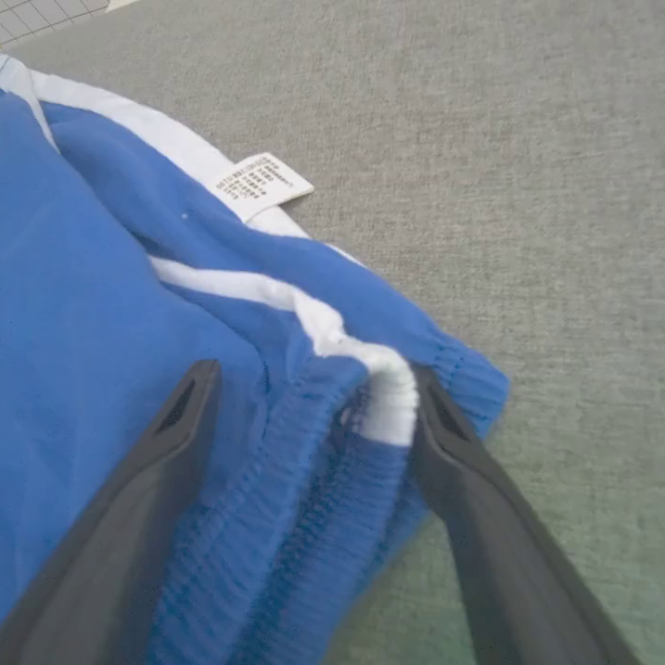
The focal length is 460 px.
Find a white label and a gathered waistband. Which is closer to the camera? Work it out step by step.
White label: at (262, 181), depth ≈ 14.6 cm
Gathered waistband: at (293, 482), depth ≈ 8.7 cm
Compare the depths: 8.7 < 14.6
Closer: gathered waistband
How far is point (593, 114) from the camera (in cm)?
11.8
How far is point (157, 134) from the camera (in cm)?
16.5
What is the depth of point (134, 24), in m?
0.23
